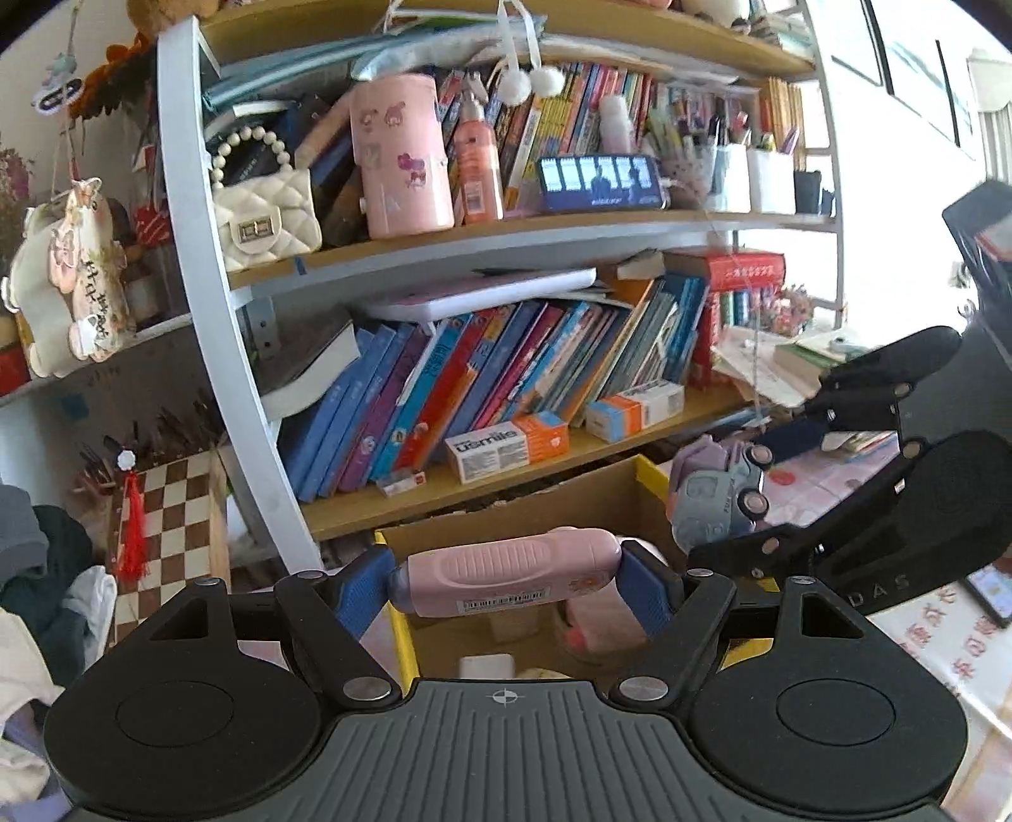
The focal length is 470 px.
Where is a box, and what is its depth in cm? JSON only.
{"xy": [486, 452], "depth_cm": 55.0}
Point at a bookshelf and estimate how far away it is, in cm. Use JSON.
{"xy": [339, 515], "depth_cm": 52.1}
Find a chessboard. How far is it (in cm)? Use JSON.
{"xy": [184, 492], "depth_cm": 41.4}
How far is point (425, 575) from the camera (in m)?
0.128
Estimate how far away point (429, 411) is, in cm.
56.5
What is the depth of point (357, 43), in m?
0.323
